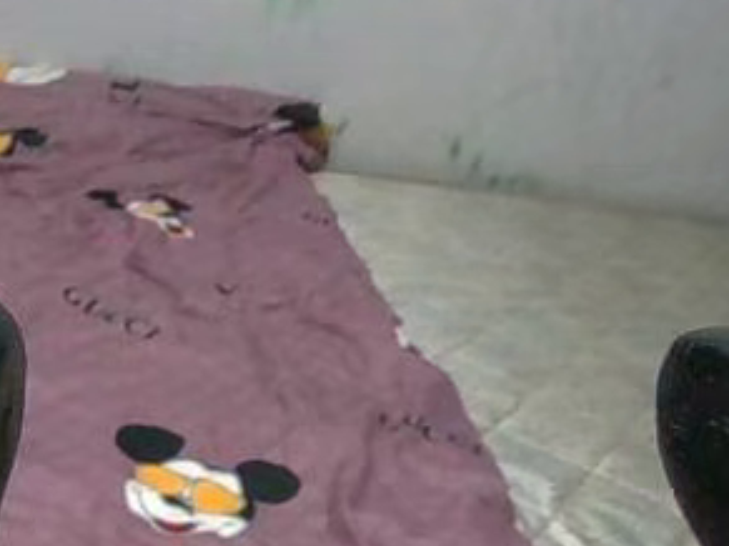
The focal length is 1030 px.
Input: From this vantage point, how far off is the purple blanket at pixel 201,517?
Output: Around 28.3 inches
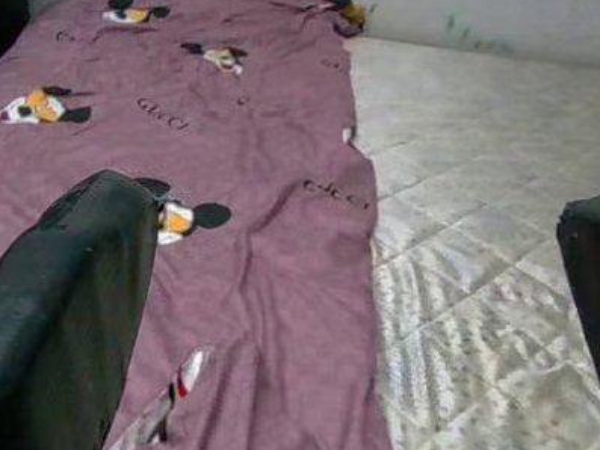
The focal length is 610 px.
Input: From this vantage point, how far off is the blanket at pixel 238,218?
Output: Around 29.9 inches
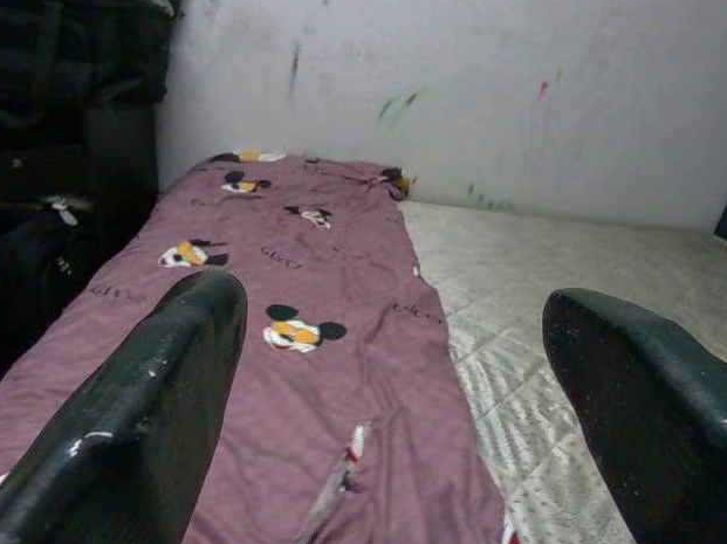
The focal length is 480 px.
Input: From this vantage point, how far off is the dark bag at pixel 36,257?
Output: Around 41.0 inches
